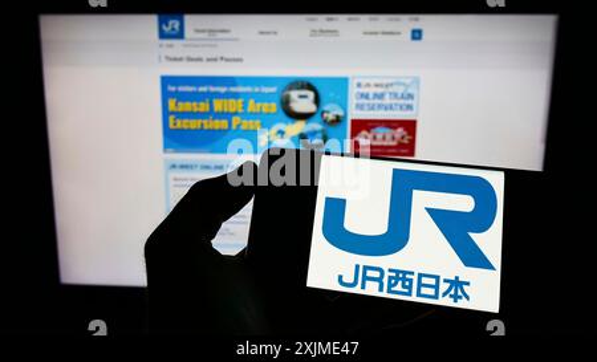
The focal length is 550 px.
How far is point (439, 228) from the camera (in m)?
0.426
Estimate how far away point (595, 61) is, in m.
0.591
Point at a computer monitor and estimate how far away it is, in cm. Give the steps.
Position in the image: (263, 102)
Endpoints: (52, 142), (549, 62)
Size in pixels = sqrt((549 - 52)^2 + (142 - 62)^2) = 503 px
Physical size: about 56.0 cm
Distance from the camera = focal length * physical size / size in pixels = 550 * 56.0 / 503 = 61.2 cm
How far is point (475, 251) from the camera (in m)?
0.418
